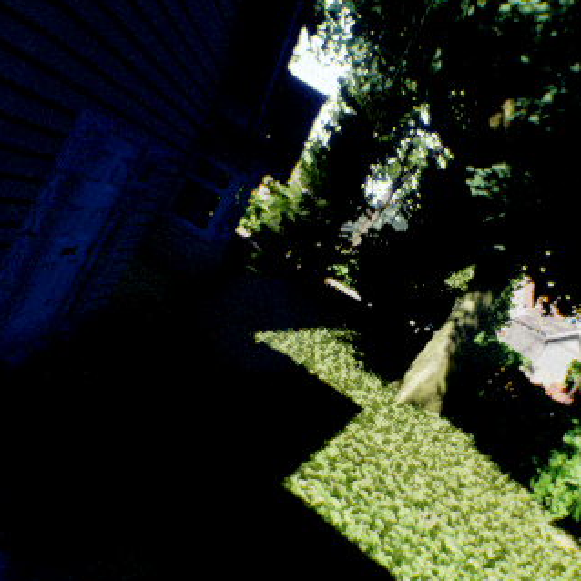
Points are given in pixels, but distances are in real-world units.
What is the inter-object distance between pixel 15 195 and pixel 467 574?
17.2 feet

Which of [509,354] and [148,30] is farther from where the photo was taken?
[509,354]

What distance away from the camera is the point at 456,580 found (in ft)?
17.7

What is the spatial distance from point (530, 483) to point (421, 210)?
11834mm

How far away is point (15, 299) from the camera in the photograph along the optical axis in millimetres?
5085

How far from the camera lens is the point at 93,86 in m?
4.35

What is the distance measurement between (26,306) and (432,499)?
522cm

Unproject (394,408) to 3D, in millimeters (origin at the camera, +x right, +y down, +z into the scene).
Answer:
(2131, 2416, 11418)

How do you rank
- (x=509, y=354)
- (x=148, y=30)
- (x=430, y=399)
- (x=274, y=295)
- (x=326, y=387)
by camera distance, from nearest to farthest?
(x=148, y=30) < (x=326, y=387) < (x=430, y=399) < (x=274, y=295) < (x=509, y=354)

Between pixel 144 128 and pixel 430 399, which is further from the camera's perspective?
pixel 430 399

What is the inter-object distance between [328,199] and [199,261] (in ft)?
24.0

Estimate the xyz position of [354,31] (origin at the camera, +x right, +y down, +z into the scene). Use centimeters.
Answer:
(125, -468, 1094)

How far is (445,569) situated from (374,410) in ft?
15.6

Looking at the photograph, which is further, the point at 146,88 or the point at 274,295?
the point at 274,295

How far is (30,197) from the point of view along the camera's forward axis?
435 centimetres

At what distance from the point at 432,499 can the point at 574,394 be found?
38.3 meters

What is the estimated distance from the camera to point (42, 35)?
351cm

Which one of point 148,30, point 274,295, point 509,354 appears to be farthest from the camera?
point 509,354

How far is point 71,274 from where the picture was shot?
616 cm

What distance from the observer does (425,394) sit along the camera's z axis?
1268 cm

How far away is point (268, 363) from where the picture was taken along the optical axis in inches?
372

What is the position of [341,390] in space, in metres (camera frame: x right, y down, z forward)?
(0.99, 1.87, 10.58)

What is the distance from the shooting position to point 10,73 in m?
3.54
